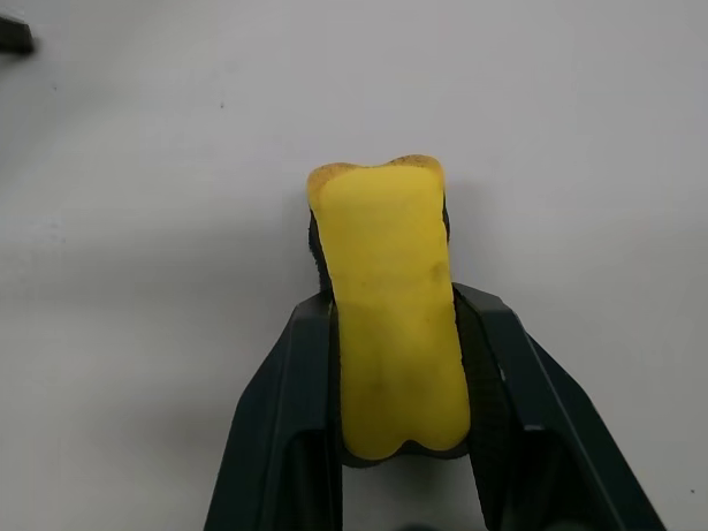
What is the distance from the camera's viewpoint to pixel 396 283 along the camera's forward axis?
0.088 metres

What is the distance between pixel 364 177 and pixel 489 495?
0.063m

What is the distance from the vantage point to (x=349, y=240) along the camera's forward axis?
93 millimetres

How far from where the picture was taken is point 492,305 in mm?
85

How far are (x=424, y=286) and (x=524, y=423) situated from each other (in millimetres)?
33

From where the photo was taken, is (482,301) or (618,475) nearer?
(618,475)

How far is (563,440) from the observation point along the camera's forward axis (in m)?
0.062

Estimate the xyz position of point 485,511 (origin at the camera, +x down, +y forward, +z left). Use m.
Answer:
(0.041, 0.075, -0.022)

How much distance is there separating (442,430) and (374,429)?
0.012 meters

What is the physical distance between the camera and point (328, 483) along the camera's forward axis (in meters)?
0.065

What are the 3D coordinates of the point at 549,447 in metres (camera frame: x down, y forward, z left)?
(0.025, 0.063, -0.027)

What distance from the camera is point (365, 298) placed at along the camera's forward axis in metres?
0.088

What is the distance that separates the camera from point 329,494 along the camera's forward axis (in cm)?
6.6

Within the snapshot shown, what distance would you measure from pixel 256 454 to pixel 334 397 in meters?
0.014

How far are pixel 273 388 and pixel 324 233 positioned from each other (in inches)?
1.48

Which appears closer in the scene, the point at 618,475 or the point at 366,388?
the point at 618,475

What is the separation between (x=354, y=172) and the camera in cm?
9.8

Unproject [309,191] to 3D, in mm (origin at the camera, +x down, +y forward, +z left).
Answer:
(-16, 100, 10)

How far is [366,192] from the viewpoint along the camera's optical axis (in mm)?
94

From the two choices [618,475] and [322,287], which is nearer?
[618,475]
